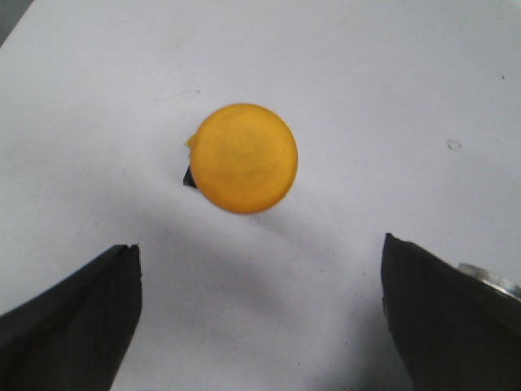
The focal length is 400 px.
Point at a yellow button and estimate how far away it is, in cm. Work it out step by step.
Pixel: (245, 159)
Edge pixels: (242, 103), (242, 213)
Size in the image = 213 - 103 = 110 px
Real size ≈ 3.9 cm
Distance from the camera = focal length · real size / size in the image = 400 · 3.9 / 110 = 14.2 cm
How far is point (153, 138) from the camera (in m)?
0.208
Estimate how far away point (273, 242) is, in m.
0.217
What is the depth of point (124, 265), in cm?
10.1
